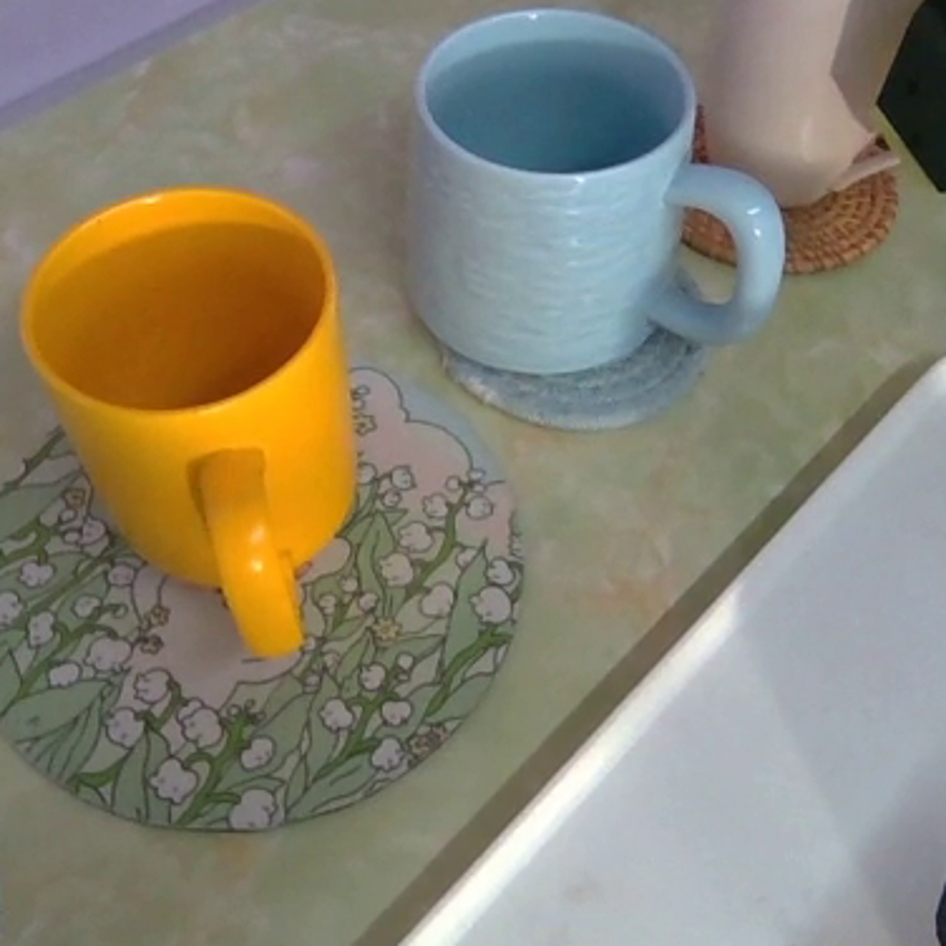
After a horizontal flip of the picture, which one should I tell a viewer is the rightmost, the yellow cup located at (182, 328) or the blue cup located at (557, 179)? The yellow cup
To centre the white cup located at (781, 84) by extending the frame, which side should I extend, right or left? Right
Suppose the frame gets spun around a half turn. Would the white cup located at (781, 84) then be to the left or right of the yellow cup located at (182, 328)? Left
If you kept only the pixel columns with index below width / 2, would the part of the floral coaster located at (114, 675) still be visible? Yes
